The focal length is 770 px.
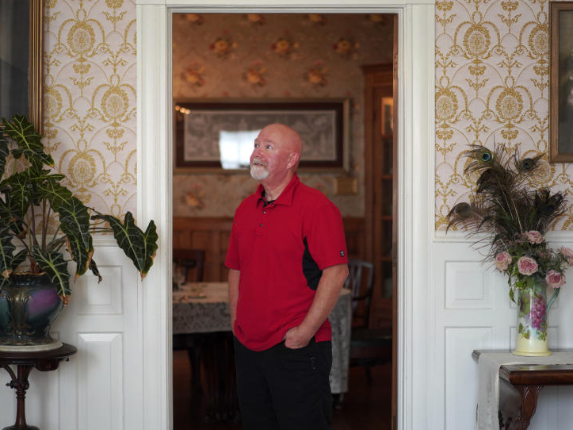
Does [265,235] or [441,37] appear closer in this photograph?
[265,235]

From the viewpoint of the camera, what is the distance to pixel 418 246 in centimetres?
339

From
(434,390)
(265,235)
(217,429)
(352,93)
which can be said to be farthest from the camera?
(352,93)

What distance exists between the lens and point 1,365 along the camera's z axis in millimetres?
2951

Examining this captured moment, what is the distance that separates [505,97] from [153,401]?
2041 millimetres

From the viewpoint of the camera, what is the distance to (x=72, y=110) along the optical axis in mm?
3372

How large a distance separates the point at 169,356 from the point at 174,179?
3.88 m

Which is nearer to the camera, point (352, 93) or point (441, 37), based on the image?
point (441, 37)

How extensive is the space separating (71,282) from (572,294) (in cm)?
220

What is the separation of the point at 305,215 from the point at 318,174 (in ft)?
14.1

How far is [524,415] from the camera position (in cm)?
298

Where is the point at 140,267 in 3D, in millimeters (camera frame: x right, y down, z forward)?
(-572, 207, 3024)

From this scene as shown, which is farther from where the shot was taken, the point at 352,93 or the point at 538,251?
the point at 352,93

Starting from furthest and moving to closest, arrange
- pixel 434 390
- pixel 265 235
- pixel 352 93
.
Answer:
1. pixel 352 93
2. pixel 434 390
3. pixel 265 235

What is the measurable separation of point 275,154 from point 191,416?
2.77 metres

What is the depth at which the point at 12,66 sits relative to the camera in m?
3.34

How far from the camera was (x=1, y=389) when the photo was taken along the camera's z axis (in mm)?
3339

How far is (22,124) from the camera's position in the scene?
3.05 m

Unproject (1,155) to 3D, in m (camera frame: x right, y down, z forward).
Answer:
(-1.10, -0.23, 2.97)

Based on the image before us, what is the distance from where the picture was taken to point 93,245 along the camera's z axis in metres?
3.13

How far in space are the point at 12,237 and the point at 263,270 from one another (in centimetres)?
98

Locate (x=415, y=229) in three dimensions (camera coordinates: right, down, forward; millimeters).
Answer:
(564, 64, 3387)

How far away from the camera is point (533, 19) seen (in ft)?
11.3
